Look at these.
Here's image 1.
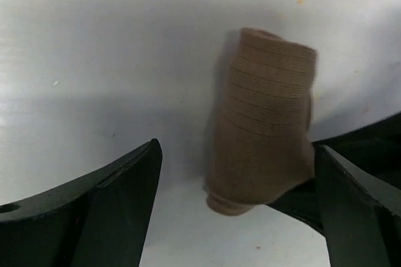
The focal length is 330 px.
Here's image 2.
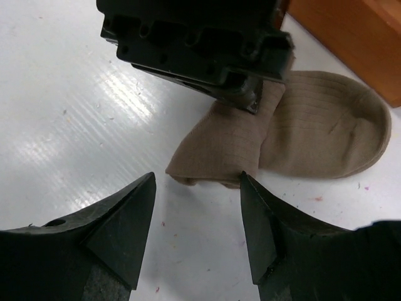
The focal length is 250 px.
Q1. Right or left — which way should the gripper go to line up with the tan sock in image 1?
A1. right

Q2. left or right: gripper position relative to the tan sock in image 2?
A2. left

